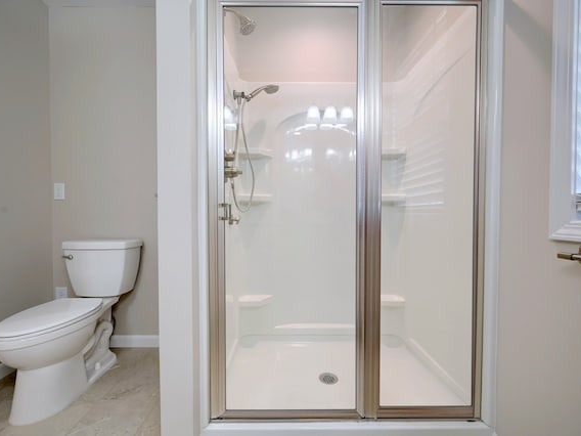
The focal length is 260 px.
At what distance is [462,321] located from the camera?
4.05 ft

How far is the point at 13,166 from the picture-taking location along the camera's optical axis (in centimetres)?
155

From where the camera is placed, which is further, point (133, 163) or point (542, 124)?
point (133, 163)

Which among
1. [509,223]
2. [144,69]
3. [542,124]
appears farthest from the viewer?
[144,69]

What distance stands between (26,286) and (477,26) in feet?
9.18

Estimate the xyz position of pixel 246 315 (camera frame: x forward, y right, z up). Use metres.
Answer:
(1.72, -0.30, -0.64)

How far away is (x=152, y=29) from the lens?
1787 mm

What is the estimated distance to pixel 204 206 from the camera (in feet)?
3.51

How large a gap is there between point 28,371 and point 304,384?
130 cm

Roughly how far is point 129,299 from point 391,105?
2.09 m

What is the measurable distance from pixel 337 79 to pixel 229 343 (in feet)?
5.49

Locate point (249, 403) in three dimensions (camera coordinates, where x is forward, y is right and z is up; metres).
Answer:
(1.16, -0.19, -0.83)

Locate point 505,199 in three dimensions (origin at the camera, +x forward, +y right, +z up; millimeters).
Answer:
(1045, 836, 73)

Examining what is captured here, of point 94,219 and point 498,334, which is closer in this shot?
point 498,334

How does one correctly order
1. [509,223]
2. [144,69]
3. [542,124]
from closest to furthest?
[542,124] < [509,223] < [144,69]

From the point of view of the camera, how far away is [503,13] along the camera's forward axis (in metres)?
1.04

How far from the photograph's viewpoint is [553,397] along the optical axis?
0.84 metres

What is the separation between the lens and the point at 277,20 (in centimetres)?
133

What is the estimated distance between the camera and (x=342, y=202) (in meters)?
1.82

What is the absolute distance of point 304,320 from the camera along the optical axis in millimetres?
1842

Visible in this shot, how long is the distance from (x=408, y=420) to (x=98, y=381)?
5.39 ft

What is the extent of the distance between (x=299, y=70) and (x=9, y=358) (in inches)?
84.8
